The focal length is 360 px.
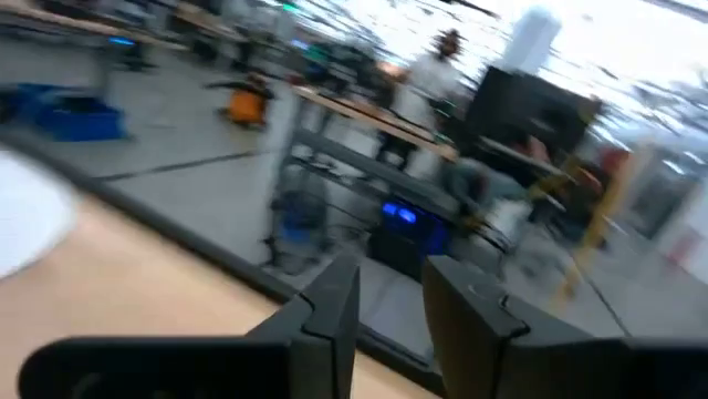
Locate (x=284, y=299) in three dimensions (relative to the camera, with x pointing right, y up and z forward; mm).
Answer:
(-84, -116, 421)

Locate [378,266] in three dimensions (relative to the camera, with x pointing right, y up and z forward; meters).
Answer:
(0.154, -0.440, 2.418)

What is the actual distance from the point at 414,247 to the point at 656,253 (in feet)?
15.08

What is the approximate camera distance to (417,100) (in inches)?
107.75

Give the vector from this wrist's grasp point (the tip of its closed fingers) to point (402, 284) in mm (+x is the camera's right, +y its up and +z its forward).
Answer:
(288, -520, 2213)

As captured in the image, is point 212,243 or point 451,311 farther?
point 212,243

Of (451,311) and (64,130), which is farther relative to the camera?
(64,130)

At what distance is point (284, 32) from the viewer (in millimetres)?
4605

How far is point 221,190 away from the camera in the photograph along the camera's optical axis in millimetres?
2492

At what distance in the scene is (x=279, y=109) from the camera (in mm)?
4489

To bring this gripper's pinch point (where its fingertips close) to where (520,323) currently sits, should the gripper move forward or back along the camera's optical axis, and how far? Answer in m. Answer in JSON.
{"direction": "back", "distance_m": 0.047}

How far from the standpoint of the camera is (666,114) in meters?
3.79

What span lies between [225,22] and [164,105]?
1659 millimetres

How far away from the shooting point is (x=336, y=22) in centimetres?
430.5

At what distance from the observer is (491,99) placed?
8.770 feet

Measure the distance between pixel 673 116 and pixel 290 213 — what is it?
168.52 inches

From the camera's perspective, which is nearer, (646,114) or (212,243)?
(212,243)

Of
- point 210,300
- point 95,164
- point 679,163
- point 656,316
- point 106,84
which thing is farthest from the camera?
point 679,163

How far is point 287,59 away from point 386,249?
3.34 metres

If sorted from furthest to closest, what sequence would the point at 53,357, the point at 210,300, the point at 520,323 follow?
the point at 210,300, the point at 520,323, the point at 53,357

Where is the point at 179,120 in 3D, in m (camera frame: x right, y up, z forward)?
(-1.683, 0.770, 3.407)

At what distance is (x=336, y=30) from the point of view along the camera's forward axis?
4330mm

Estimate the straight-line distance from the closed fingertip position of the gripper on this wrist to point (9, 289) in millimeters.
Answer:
372

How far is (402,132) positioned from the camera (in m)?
2.35

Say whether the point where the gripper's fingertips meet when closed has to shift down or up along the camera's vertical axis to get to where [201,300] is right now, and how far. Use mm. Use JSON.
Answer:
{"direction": "down", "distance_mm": 88}

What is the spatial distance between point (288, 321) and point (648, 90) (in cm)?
492.5

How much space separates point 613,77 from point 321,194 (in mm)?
3565
